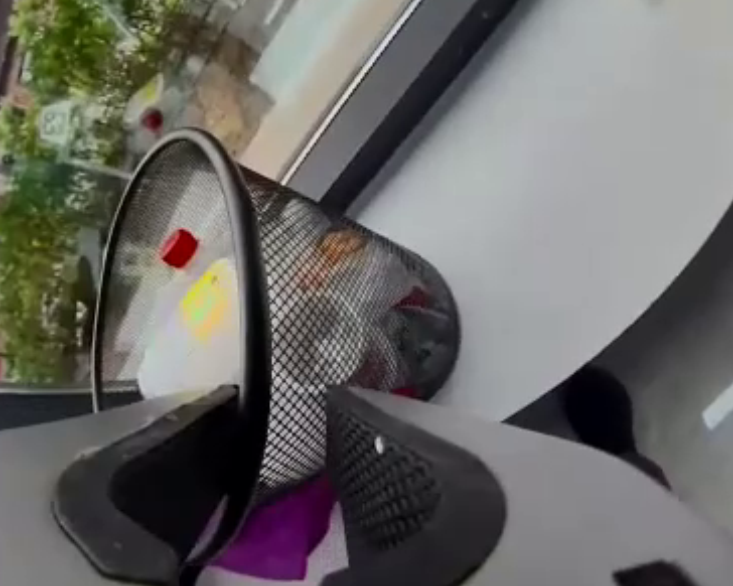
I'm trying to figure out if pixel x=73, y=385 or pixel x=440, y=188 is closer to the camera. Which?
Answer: pixel x=440, y=188
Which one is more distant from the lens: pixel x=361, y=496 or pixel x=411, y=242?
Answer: pixel x=411, y=242
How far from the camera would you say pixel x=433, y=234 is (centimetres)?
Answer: 30.1
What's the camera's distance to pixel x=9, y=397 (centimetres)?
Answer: 33.0
